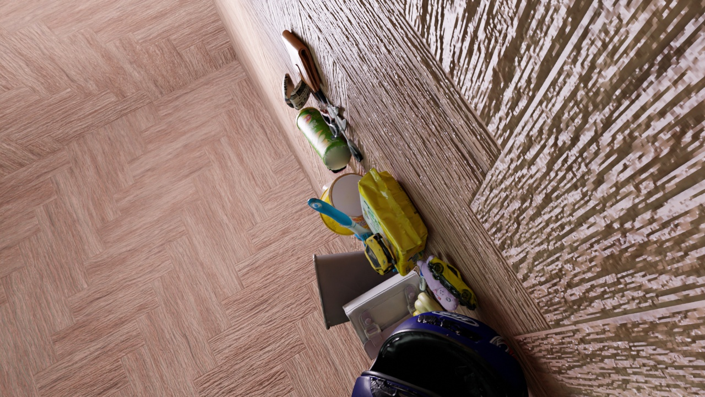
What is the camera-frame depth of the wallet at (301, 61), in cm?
110.5
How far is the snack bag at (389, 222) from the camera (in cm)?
95.4
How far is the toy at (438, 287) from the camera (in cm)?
90.4
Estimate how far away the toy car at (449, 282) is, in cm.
82.1
